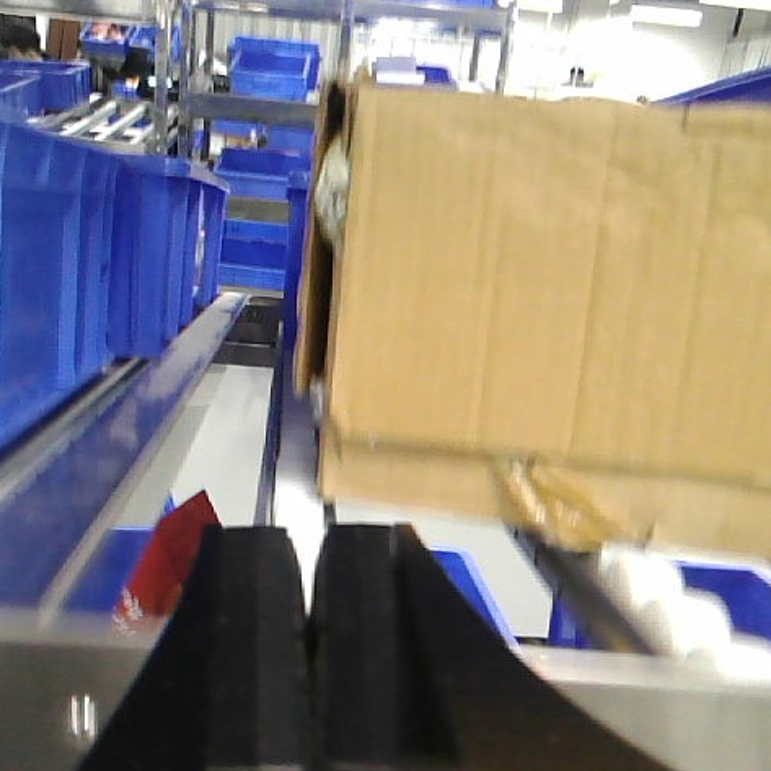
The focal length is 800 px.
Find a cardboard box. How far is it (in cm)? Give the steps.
Position in the image: (576, 289)
Opposite edges: (561, 486), (582, 101)
Size in the image = sqrt((582 - 561)^2 + (486 - 101)^2) = 386 px
Physical size: about 16.4 cm
Distance = focal length * physical size / size in the image = 800 * 16.4 / 386 = 34.0 cm
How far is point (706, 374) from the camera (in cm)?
33.8
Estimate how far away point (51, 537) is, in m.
0.278
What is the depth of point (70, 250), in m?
0.503
